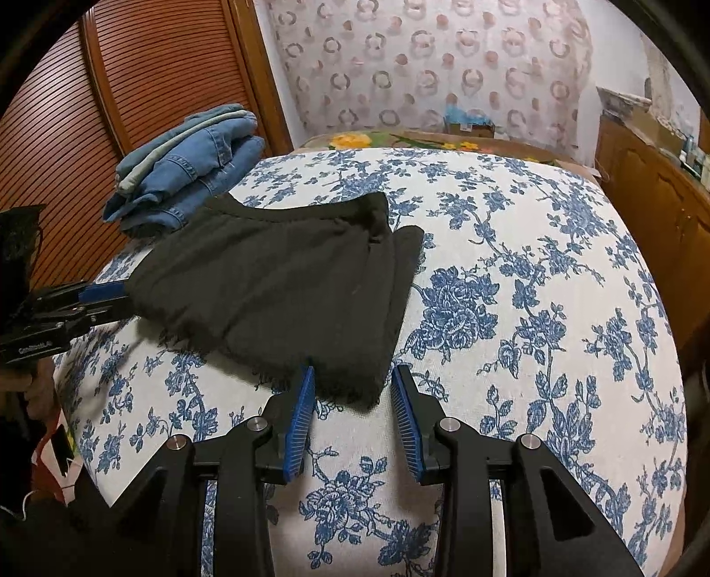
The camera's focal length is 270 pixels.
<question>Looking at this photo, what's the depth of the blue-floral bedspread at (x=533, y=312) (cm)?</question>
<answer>14.0 cm.</answer>
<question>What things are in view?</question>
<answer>A dark folded cloth and a stack of folded denim on a table with a blue floral cover, plus robot grippers, a patterned curtain and wooden cabinets.</answer>
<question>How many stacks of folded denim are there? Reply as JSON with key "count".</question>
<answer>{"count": 1}</answer>
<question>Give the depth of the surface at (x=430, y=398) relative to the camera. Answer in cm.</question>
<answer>9.3 cm.</answer>
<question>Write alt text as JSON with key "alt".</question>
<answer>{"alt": "Robot grippers beside a dark garment on a table with a blue and white floral cover"}</answer>
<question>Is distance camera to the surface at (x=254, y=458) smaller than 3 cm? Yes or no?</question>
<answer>No.</answer>
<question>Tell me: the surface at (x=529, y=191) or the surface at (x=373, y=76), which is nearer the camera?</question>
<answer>The surface at (x=529, y=191).</answer>
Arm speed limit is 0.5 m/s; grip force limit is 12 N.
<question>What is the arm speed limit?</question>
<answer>0.5 m/s</answer>
